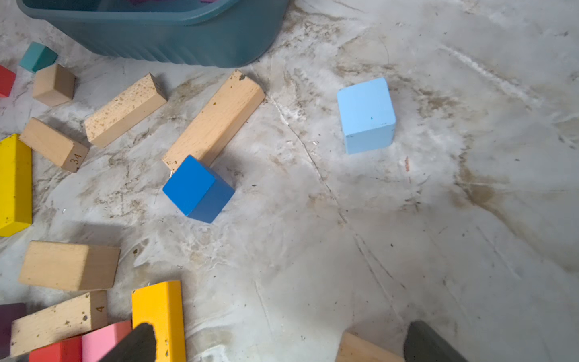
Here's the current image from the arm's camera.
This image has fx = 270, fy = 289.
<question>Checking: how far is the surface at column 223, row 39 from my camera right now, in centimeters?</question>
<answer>19.2 cm</answer>
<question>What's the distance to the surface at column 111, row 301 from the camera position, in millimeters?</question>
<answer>200 mm</answer>
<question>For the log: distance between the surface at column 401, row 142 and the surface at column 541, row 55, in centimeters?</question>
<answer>9.7 cm</answer>
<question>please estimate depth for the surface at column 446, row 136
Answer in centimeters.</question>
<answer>17.4 cm</answer>
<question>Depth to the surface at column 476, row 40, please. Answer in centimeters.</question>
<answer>18.6 cm</answer>
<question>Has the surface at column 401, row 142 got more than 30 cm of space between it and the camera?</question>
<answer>no</answer>
